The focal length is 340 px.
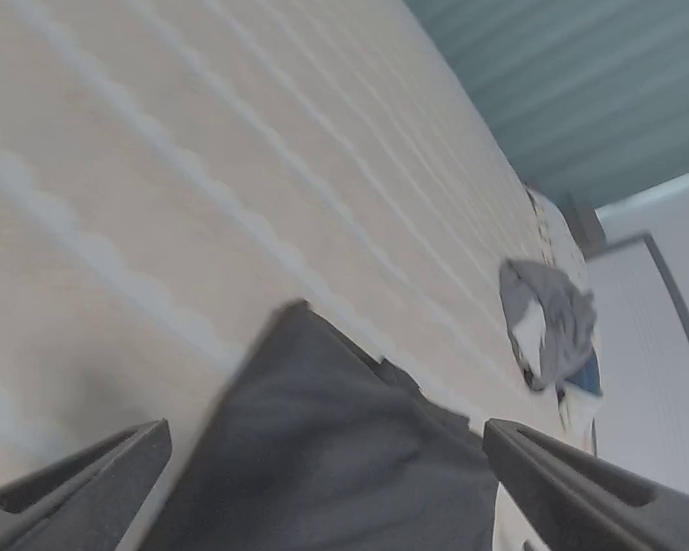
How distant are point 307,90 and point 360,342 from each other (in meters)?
0.234

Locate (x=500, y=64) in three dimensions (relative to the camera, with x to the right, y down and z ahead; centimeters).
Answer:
(68.4, -89.5, 124.7)

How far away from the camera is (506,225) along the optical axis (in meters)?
0.768

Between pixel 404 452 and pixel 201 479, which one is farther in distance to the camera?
pixel 404 452

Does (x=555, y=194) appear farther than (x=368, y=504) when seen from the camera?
Yes

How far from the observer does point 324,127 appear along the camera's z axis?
0.978 feet

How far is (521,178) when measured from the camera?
1607mm

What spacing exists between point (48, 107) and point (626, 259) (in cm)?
179.9

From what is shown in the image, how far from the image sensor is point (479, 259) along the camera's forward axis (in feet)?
1.704

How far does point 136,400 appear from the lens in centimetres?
12.7

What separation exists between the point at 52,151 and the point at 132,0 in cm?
14.4

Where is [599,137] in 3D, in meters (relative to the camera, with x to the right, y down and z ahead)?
(1.200, -0.628, 1.311)

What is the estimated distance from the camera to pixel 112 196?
0.142 m

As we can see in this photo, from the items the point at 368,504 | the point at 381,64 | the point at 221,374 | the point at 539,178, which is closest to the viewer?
the point at 221,374

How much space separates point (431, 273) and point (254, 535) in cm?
30.1

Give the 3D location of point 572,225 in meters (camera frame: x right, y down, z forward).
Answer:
(1.148, -0.241, 1.529)

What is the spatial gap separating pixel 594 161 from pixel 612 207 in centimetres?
32.4

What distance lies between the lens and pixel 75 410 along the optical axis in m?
0.107

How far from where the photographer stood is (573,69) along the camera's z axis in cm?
115.1

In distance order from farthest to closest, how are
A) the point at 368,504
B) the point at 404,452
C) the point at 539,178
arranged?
the point at 539,178, the point at 404,452, the point at 368,504

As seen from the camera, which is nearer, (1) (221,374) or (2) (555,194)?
(1) (221,374)

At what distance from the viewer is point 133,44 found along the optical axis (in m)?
0.166

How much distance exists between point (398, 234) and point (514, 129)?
1.470 meters
